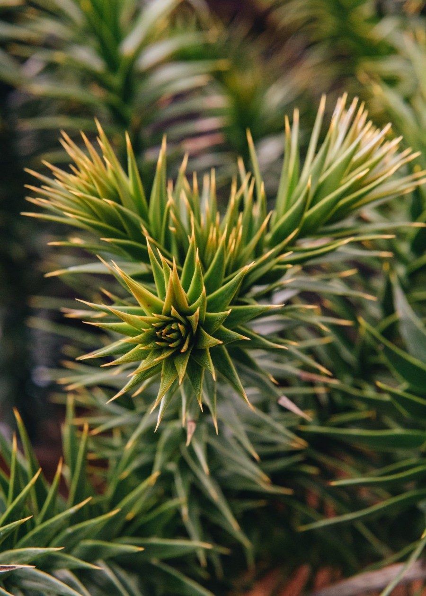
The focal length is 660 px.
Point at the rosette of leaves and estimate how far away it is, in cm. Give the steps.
Location: (182, 328)
Endpoints: (116, 396), (243, 267)
Size in pixels = √((243 - 116)² + (396 - 267)²) = 181 px
Real size ≈ 8.5 cm
Depth = focal length · real size / size in pixels = 660 · 8.5 / 181 = 31.0 cm
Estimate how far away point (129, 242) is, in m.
0.346
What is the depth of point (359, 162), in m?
0.356
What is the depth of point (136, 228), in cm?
35.1
